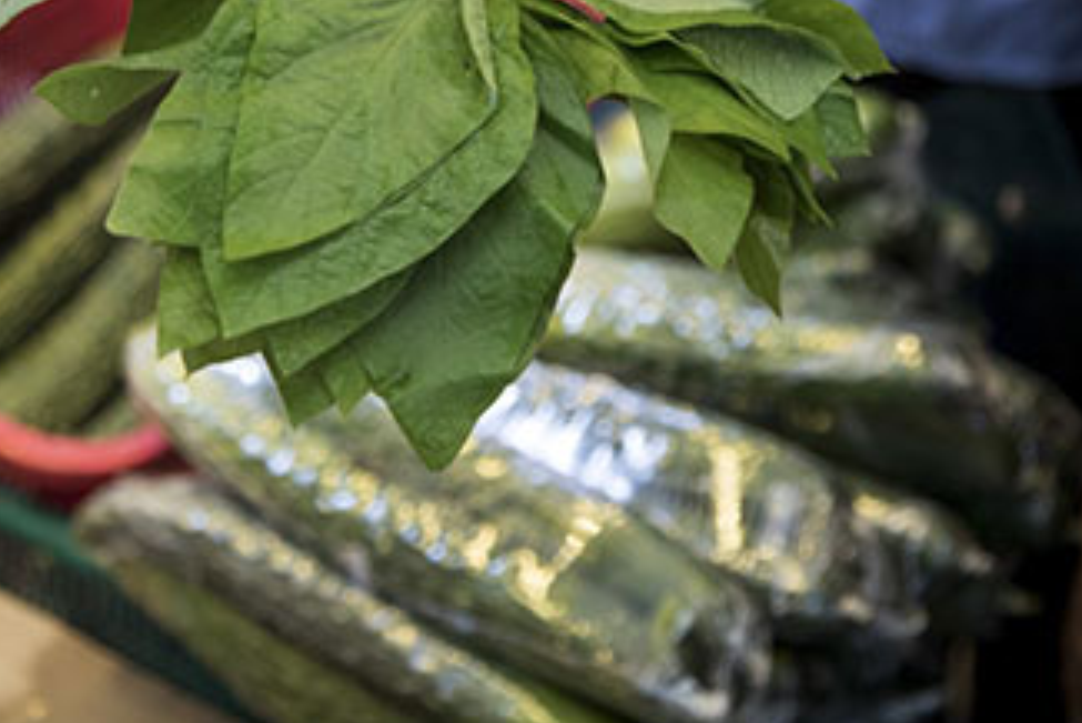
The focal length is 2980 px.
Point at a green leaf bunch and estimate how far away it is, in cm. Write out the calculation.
Position in the image: (447, 71)
Opposite edges: (74, 118), (847, 11)
Size in pixels = sqrt((847 - 74)^2 + (118 - 11)^2) = 780 px
Physical size ≈ 23.0 cm
Depth = focal length * physical size / size in pixels = 2980 * 23.0 / 780 = 87.9 cm
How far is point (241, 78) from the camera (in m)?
0.870
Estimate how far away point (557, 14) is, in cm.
88.3
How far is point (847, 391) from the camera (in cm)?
126.0
